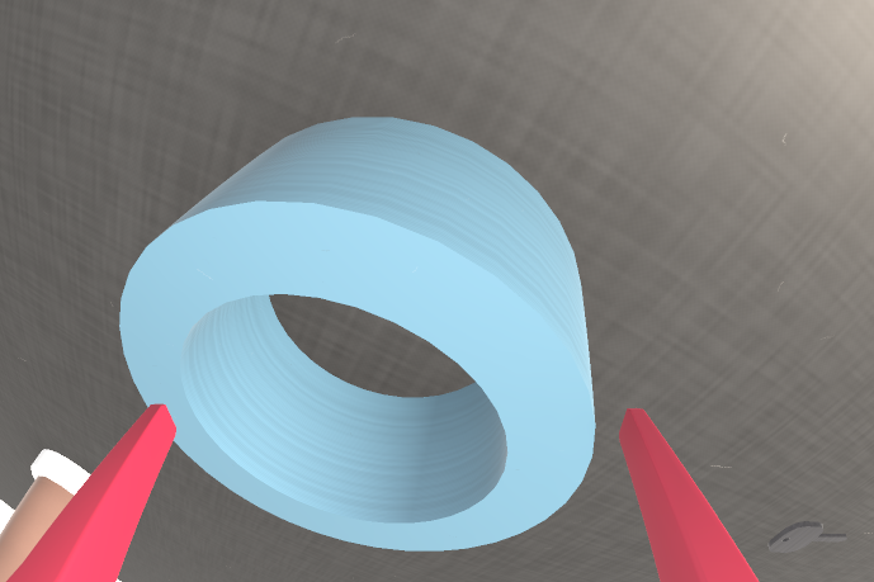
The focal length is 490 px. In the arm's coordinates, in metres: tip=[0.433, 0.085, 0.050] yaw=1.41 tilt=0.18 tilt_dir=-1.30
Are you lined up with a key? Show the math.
Key: pixel (801, 536)
Where the gripper would land: (437, 266)
Offset right in the picture ≈ 0.190 m
Offset up in the picture ≈ -0.136 m
Picture right, in the arm's axes = (cos(yaw), sin(yaw)) = (cos(1.41), sin(1.41)) = (0.160, 0.987)
Picture up, in the arm's axes = (-sin(yaw), cos(yaw)) = (-0.987, 0.160)
Move = offset right · picture right + offset up · picture up = 0.190 · (0.160, 0.987) + (-0.136) · (-0.987, 0.160) = (0.165, 0.166) m
Goal = tip + move = (0.433, 0.085) + (0.165, 0.166) = (0.598, 0.251) m
Length of the move = √(0.165² + 0.166²) = 0.234 m
Lined up (within 0.02 m)? 0.234 ≥ 0.02, so no
